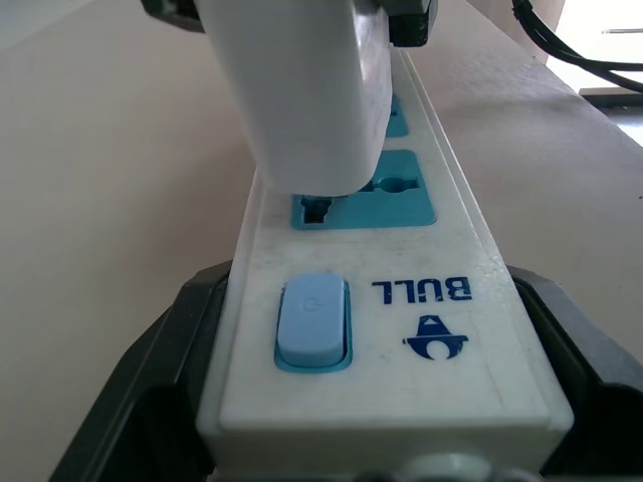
Input: The point at (391,324) and the point at (554,122): which one is nearer to the camera?
a: the point at (391,324) b: the point at (554,122)
Output: a
Input: What's the depth of the switch near (312,320) in this frame?
a: 1.8 inches b: 2.6 inches
Output: b
Input: The point at (499,110) or the point at (278,268), farther from camera?
a: the point at (278,268) b: the point at (499,110)
Output: b
Input: Could you estimate how far the point at (312,307) is from the camera?
a: 1.5 inches b: 2.7 inches c: 0.9 inches
Output: b
Input: How far away from the viewer does the point at (422,340) sit?
a: 4.3 inches b: 2.6 inches
Output: b
